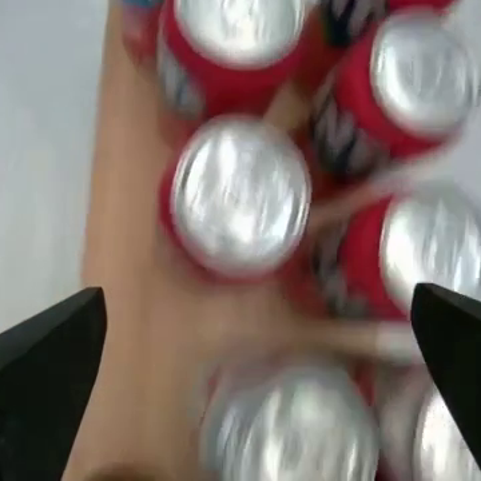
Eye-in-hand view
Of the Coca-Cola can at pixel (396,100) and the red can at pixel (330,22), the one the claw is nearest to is the Coca-Cola can.
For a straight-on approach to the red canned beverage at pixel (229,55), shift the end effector 6 millimeters to the left and 65 millimeters up.
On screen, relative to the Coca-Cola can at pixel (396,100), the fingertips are lower.
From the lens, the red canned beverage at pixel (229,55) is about 180 millimeters away.
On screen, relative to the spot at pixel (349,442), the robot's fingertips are higher.
